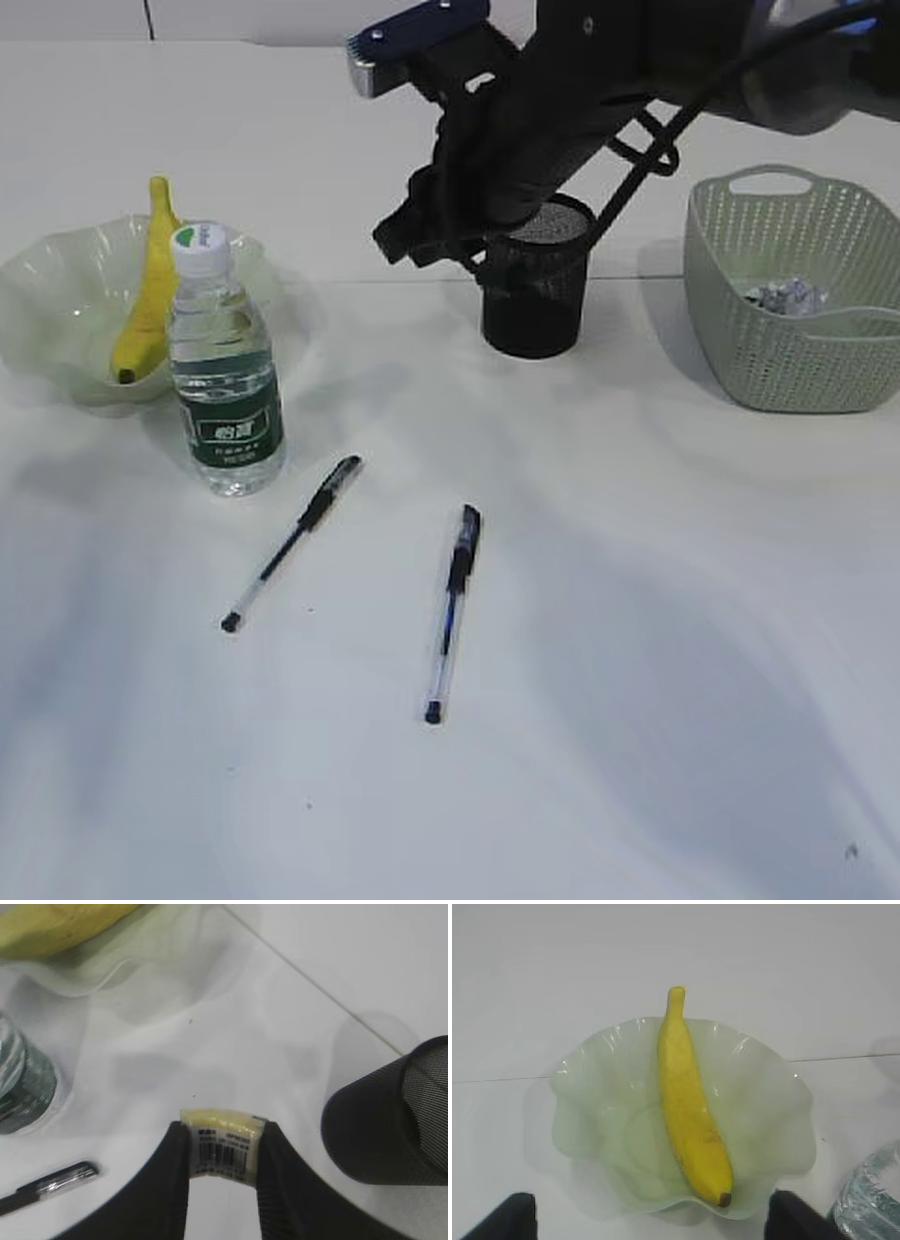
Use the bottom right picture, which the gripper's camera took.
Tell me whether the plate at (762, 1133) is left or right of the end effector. right
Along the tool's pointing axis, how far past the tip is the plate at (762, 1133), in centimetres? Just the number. 29.0
